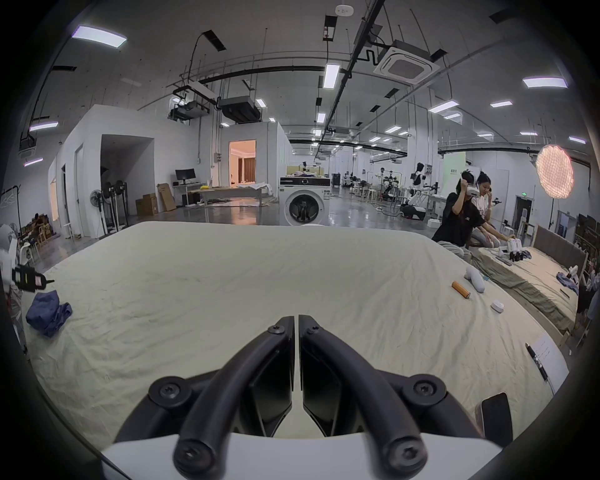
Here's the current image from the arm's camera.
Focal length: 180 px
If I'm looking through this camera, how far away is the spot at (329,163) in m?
7.29 m

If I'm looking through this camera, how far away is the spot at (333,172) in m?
7.31 m

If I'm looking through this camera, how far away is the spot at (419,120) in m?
4.73 m

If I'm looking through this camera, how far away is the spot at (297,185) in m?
1.92 m

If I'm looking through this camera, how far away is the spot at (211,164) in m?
5.63 m

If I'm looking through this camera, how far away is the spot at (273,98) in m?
6.53 m

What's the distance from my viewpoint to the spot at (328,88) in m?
3.59 m

